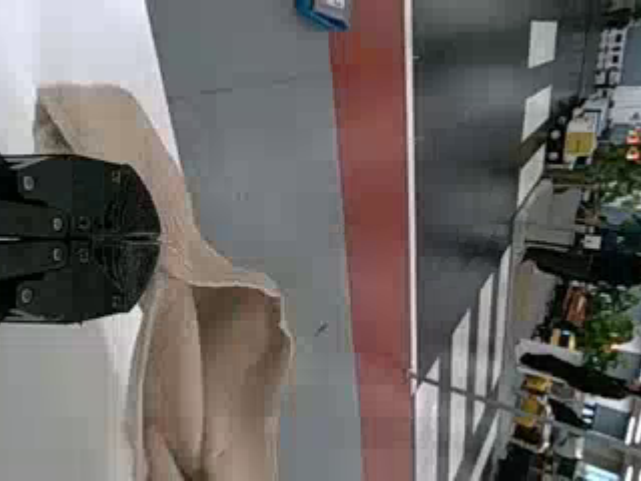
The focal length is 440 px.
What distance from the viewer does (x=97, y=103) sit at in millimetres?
379

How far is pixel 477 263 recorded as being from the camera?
15.943ft

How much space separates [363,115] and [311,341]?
1230 mm

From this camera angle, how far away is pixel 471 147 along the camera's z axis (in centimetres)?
407.1

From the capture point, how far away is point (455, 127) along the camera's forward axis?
3.635 m

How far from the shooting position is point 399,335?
325.0 cm

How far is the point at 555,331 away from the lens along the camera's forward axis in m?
8.924

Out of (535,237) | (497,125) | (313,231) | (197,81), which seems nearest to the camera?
(197,81)

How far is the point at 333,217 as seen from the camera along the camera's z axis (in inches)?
87.66

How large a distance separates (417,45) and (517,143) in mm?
3578

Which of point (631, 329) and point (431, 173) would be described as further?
point (631, 329)

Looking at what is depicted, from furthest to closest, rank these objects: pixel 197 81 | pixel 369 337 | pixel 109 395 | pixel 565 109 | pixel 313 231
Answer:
pixel 565 109 → pixel 369 337 → pixel 313 231 → pixel 197 81 → pixel 109 395

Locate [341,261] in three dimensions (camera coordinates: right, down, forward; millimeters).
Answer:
(112, 114, 2366)

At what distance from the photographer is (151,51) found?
0.409m

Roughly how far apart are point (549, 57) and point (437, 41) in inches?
184.90

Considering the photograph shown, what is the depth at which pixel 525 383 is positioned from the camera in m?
8.212

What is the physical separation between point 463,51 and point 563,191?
581.2 cm

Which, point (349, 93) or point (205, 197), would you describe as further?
point (349, 93)

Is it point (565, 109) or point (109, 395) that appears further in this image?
point (565, 109)

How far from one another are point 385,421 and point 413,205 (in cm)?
162.9

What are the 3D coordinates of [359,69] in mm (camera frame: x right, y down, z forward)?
(200, -883, 2236)

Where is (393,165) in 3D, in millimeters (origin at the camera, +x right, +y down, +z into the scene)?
(458, -473, 2749)

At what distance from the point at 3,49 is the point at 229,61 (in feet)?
4.241
